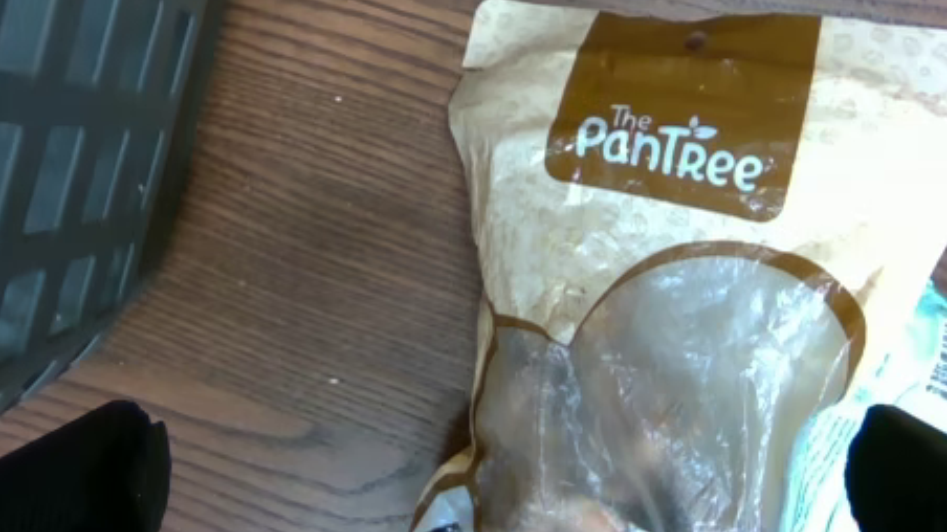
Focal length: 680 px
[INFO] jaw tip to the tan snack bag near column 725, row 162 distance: 12.9 cm
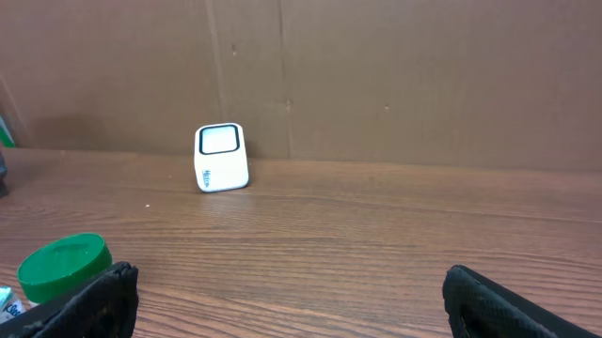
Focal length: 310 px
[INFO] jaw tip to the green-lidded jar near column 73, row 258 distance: 26.9 cm
